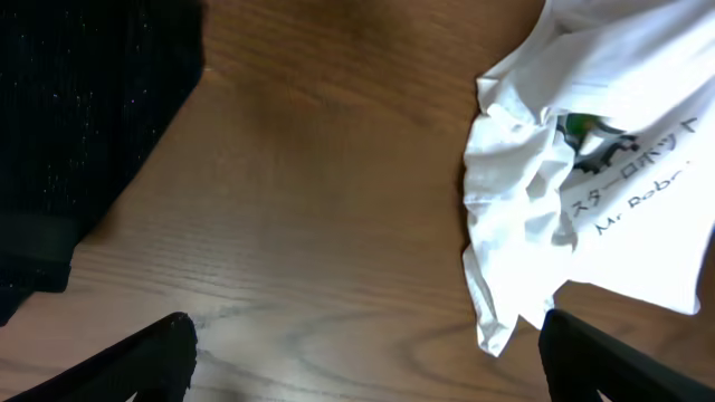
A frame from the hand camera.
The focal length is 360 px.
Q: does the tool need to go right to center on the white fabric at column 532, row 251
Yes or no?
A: Yes
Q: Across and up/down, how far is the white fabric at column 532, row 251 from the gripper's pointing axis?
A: Right 163 mm; down 121 mm
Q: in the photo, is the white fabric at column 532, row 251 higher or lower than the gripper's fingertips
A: Higher
